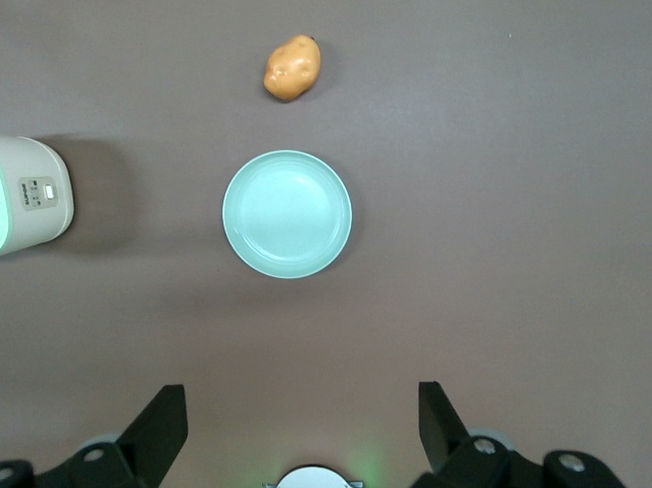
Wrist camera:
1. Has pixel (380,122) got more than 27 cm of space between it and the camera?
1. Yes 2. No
1. Yes
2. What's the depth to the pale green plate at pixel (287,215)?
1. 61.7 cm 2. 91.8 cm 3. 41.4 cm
1. 61.7 cm
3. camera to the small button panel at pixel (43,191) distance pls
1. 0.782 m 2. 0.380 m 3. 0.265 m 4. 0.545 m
4. 0.545 m
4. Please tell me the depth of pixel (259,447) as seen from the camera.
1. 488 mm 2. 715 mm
2. 715 mm
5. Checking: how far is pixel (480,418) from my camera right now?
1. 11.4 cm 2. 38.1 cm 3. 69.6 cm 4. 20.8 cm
3. 69.6 cm
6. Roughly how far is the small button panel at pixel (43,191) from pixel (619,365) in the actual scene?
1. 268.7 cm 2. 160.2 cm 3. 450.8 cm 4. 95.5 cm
4. 95.5 cm
